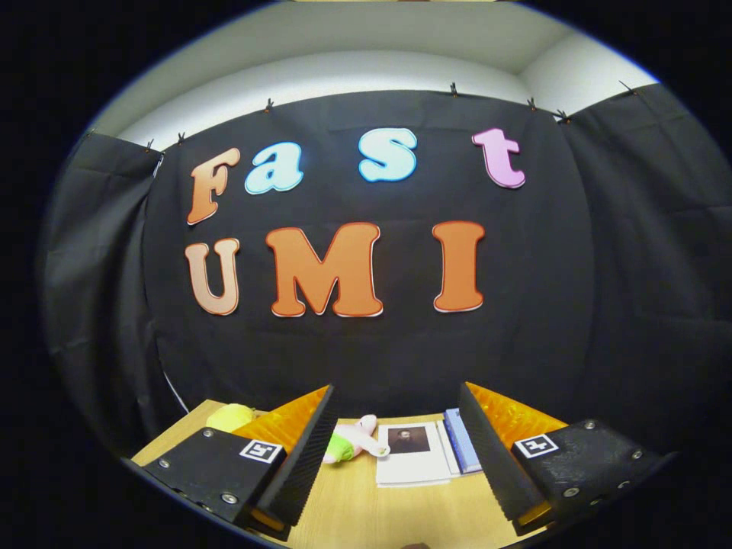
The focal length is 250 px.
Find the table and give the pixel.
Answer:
(360,510)

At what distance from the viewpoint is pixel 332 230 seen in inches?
30.56

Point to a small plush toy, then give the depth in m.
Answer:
(354, 441), 0.463 m

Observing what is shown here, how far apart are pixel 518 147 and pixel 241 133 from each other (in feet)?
3.632

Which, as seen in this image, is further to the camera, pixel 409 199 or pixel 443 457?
pixel 409 199

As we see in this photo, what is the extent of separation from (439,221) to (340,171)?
372mm

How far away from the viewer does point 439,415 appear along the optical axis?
63.6 centimetres

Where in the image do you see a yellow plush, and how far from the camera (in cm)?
[230,416], 52.8 cm

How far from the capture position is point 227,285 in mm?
838

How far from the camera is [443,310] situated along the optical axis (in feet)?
2.481

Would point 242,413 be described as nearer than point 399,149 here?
Yes

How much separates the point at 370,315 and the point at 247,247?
0.507 metres

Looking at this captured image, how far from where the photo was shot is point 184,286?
0.859 metres

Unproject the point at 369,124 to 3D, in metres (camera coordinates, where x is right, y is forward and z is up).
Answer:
(-0.008, 0.738, 0.608)

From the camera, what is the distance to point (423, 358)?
2.517 feet

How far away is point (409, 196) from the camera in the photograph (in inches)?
29.26

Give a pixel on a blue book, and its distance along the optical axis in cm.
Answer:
[461,440], 40.9 cm

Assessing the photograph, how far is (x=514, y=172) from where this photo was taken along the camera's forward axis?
70.3 centimetres

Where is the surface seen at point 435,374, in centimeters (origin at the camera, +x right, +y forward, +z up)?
(23.0, 76.6, -39.0)

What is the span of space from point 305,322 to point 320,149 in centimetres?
67.6

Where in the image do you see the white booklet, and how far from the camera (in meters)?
(412, 454), 0.451 meters

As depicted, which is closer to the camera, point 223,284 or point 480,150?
point 480,150
